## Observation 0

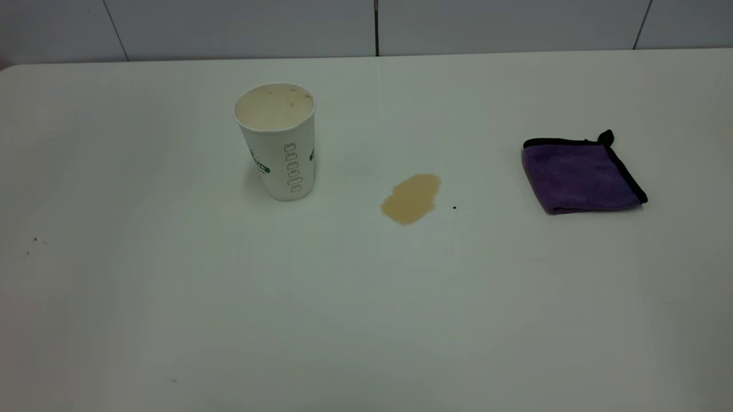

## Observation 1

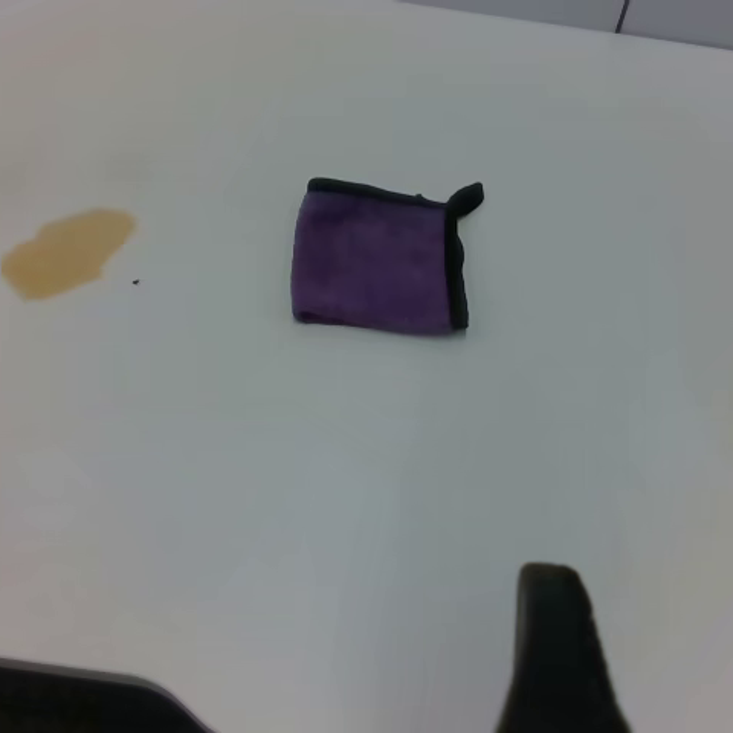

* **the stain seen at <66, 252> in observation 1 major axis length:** 0.090 m.
